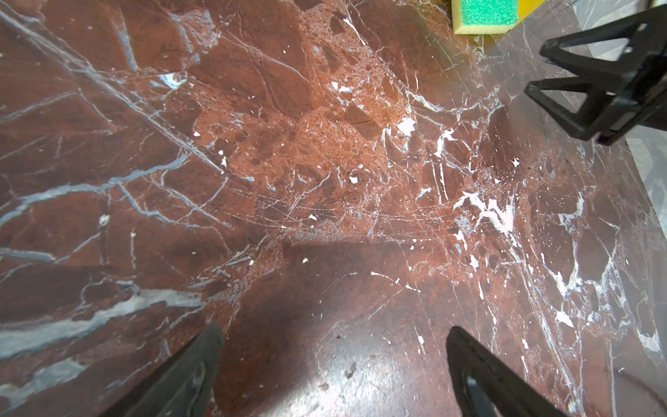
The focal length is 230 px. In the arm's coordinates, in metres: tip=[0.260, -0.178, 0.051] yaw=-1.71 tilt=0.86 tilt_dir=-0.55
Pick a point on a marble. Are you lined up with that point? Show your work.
Marble: at (302, 172)
Where the gripper would land if it went straight down: (300, 325)
Offset right in the image ≈ -0.003 m
Offset up in the image ≈ 0.085 m
Image right, in the arm's axes = (cos(yaw), sin(yaw)) = (cos(-1.71), sin(-1.71)) = (-0.139, -0.990)
Image up, in the arm's axes = (-sin(yaw), cos(yaw)) = (0.990, -0.139)
Move = offset right × image right + offset up × image up = -0.003 × (-0.139, -0.990) + 0.085 × (0.990, -0.139) = (0.085, -0.009) m
Target = tip + move = (0.260, -0.178) + (0.085, -0.009) = (0.345, -0.187) m
Length of the move = √(0.085² + (-0.009)²) = 0.085 m
Lined up (within 0.02 m)? 0.085 ≥ 0.02, so no
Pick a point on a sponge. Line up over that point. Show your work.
Sponge: at (480, 16)
Where the gripper would land if it went straight down: (300, 325)
Offset right in the image ≈ 0.191 m
Offset up in the image ≈ 0.292 m
Image right, in the arm's axes = (cos(yaw), sin(yaw)) = (cos(-1.71), sin(-1.71)) = (-0.139, -0.990)
Image up, in the arm's axes = (-sin(yaw), cos(yaw)) = (0.990, -0.139)
Move = offset right × image right + offset up × image up = 0.191 × (-0.139, -0.990) + 0.292 × (0.990, -0.139) = (0.263, -0.230) m
Target = tip + move = (0.260, -0.178) + (0.263, -0.230) = (0.523, -0.408) m
Length of the move = √(0.263² + (-0.230)²) = 0.349 m
Lined up before the move (within 0.02 m)? 0.349 ≥ 0.02, so no
